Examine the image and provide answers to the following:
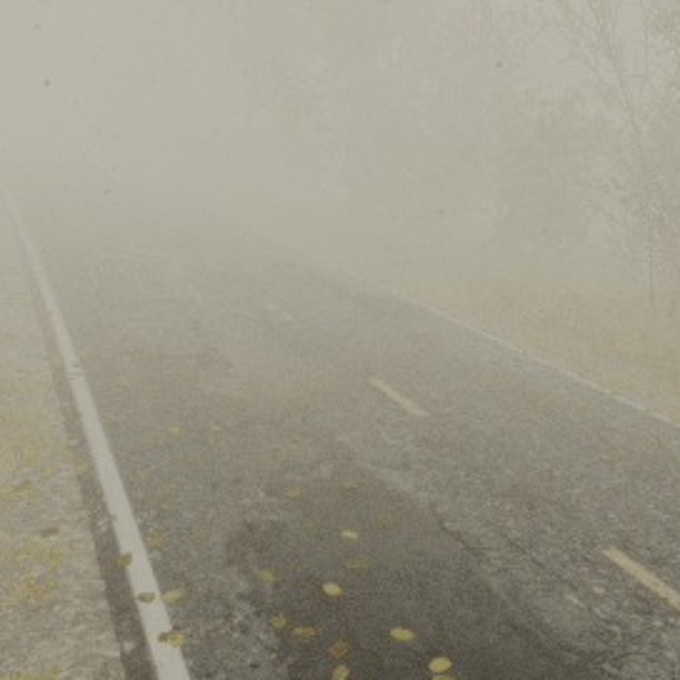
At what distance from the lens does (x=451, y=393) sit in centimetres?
1055

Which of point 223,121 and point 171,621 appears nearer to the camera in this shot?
point 171,621

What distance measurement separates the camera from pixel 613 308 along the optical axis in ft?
58.2

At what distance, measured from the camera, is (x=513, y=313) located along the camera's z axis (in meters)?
18.1

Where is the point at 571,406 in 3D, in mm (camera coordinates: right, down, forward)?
(3176, 919, 10593)

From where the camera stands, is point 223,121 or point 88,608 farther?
point 223,121

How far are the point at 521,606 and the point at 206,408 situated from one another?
492cm

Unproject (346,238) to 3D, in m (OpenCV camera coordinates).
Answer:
(0.35, -3.36, 28.17)

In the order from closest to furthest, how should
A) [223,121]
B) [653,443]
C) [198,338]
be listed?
[653,443] → [198,338] → [223,121]

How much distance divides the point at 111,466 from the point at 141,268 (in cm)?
1058

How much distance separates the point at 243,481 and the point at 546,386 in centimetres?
567

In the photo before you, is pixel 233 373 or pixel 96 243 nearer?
pixel 233 373

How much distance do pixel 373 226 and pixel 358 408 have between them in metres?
21.9

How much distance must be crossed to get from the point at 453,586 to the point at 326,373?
5.51m

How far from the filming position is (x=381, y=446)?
8461mm

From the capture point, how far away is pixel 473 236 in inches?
1233

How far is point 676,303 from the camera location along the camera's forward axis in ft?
63.4

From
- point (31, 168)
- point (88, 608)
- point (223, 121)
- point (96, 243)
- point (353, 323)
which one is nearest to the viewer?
point (88, 608)

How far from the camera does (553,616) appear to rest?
17.7 ft

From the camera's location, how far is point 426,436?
884 cm

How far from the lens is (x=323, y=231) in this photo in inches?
1126
